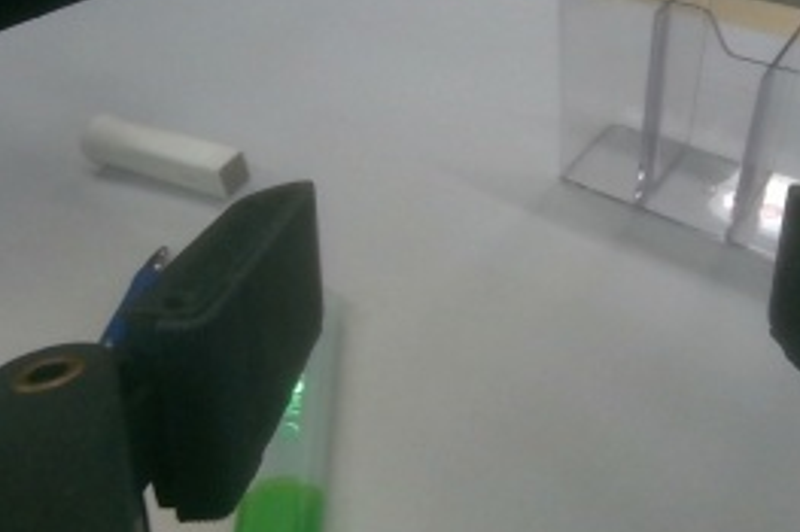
Not the pixel distance, the real one: how far is the green highlighter at 284,503 from the organiser at 752,92?
A. 20 centimetres B. 38 centimetres C. 11 centimetres D. 6 centimetres
Answer:
A
Range to the white eraser-like stick?
A. 61 centimetres B. 32 centimetres C. 220 centimetres D. 116 centimetres
Answer:
B
Find the depth of the organiser.
A. 11 centimetres B. 23 centimetres
Answer:
B
